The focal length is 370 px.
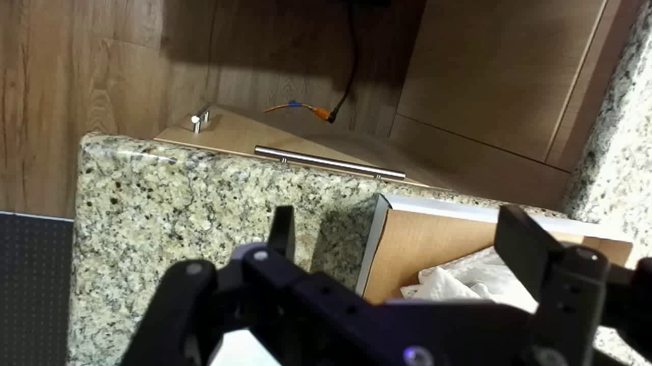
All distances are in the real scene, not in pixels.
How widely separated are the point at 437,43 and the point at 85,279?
1.004m

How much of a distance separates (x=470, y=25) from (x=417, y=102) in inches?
10.34

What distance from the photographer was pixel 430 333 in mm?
84

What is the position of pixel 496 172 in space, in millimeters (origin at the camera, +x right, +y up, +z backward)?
(299, 21, -662)

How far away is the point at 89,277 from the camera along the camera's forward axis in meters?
0.383

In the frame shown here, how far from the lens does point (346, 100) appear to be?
1234 millimetres

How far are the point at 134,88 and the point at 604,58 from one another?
1115 millimetres

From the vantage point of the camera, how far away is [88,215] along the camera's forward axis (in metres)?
0.367

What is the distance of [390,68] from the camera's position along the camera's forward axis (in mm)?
1228

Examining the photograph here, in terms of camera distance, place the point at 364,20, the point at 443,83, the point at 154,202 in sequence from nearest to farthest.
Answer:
1. the point at 154,202
2. the point at 443,83
3. the point at 364,20

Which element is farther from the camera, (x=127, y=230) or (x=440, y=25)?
(x=440, y=25)

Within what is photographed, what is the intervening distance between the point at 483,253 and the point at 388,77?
35.03 inches

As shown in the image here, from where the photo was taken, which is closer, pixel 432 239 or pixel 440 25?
pixel 432 239

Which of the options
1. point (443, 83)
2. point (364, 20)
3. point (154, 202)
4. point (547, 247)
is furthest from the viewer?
point (364, 20)

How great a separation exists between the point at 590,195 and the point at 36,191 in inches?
53.79

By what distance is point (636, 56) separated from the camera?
457mm

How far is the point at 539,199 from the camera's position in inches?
21.75

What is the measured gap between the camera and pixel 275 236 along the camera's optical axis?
129 mm

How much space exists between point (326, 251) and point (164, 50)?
0.937 meters

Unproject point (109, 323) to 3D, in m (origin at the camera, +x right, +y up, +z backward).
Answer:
(-0.232, -0.150, -0.399)

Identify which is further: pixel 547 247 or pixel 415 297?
pixel 415 297

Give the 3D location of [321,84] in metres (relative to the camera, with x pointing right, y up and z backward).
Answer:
(-0.022, 0.320, -1.203)

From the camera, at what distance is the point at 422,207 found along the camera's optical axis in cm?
39.6
